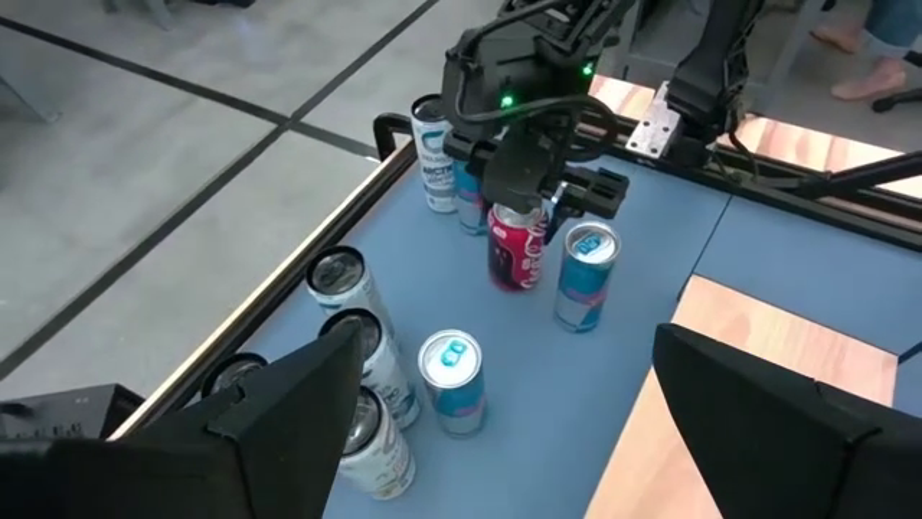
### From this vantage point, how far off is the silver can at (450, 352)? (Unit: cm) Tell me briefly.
Its depth is about 38.3 cm.

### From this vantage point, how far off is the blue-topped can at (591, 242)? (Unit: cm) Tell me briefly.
Its depth is about 44.4 cm.

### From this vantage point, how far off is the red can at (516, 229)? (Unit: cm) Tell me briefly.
Its depth is about 47.8 cm.

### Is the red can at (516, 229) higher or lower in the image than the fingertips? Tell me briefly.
In the image, the red can at (516, 229) appears higher than the fingertips.

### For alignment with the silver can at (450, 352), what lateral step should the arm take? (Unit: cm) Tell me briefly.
Approximately 2.3 cm left.

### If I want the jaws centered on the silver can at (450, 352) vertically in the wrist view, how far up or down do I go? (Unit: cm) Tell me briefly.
Jog 14.5 cm down.

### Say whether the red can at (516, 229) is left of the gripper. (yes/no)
No.

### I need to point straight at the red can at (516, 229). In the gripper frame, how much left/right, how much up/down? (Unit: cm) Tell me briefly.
Go 4.1 cm right and 7.8 cm down.

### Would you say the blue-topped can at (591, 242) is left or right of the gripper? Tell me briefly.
Going by the photo, right.

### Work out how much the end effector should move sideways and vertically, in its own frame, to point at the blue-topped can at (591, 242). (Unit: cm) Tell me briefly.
You'd move 10.9 cm right and 8.0 cm down.

